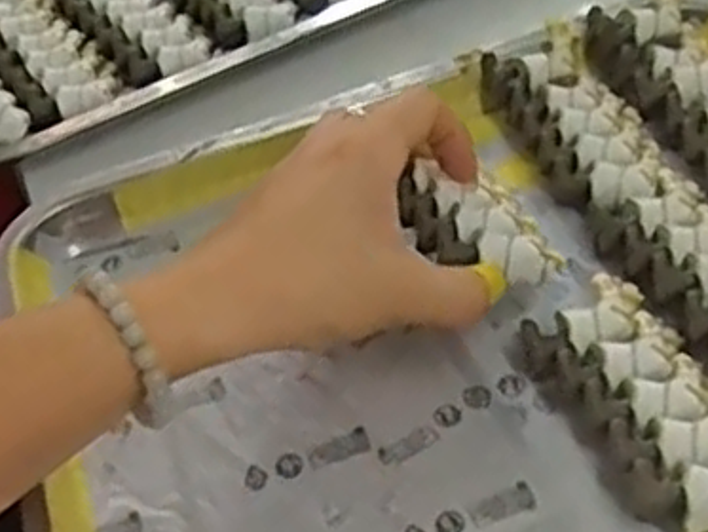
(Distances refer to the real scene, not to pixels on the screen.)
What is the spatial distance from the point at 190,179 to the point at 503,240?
157 millimetres

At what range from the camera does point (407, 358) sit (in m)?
0.43

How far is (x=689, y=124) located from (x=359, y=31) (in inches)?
7.03

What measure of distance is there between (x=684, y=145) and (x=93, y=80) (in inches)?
10.80

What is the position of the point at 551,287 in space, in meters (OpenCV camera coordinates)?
(0.075, 0.008, 0.437)

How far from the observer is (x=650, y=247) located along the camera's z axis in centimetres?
41.8

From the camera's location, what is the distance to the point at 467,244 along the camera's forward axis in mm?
408

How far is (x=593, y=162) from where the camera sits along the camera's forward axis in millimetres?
452

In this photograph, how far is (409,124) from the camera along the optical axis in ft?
1.30

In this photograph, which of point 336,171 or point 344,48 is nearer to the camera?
point 336,171

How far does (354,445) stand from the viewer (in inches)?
15.93

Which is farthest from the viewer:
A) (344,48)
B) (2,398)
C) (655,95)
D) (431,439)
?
(344,48)

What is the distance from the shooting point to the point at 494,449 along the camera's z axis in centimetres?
39.4

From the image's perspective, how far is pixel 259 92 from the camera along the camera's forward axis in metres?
0.56

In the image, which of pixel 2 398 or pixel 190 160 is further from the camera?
pixel 190 160

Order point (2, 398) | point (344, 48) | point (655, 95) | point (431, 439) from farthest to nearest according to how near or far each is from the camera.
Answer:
point (344, 48)
point (655, 95)
point (431, 439)
point (2, 398)

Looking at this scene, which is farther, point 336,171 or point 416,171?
point 416,171

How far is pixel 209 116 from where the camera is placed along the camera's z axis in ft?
1.80

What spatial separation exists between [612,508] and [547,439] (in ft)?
0.11

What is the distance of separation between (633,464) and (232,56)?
28.8cm

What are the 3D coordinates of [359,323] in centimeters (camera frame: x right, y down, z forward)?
(0.2, 1.9, 37.7)

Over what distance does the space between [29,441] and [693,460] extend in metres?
0.21

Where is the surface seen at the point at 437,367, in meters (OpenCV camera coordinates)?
(0.030, 0.037, 0.420)
